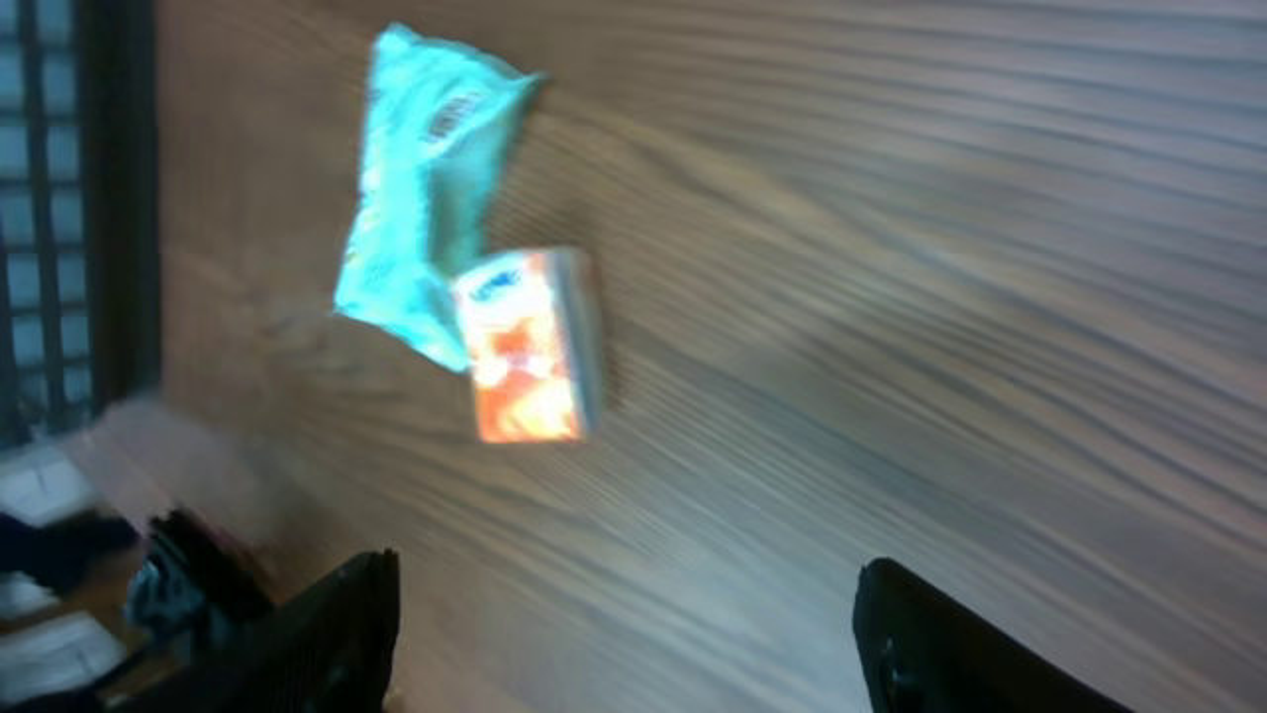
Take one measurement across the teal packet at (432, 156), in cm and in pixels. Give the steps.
Physical size ≈ 12.5 cm
Opposite edges: (388, 331), (461, 45)
Size in pixels = √((461 - 388)² + (331 - 45)²) = 295 px
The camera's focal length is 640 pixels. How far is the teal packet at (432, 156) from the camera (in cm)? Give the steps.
Depth = focal length × physical size / size in pixels = 640 × 12.5 / 295 = 27.1 cm
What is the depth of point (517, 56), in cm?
26.2
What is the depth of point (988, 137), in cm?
18.7
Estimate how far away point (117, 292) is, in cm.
40.8
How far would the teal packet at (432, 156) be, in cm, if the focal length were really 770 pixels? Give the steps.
Depth = focal length × physical size / size in pixels = 770 × 12.5 / 295 = 32.6 cm
